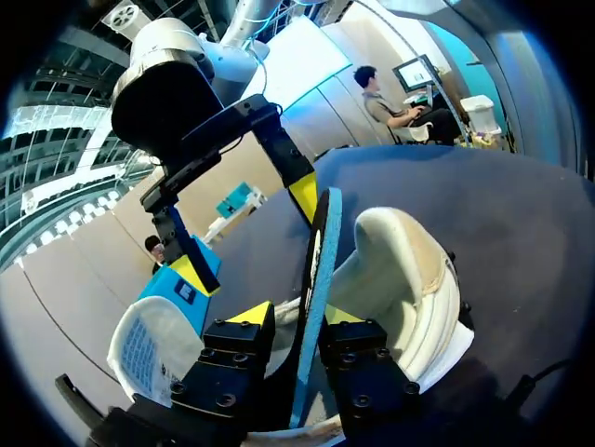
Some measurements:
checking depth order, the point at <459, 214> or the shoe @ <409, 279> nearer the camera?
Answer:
shoe @ <409, 279>
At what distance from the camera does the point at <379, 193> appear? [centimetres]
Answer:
33.5
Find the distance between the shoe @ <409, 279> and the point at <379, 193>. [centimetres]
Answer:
29.8
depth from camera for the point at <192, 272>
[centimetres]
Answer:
12.6
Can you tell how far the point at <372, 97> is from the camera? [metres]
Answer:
1.417
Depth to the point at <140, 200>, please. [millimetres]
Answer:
130
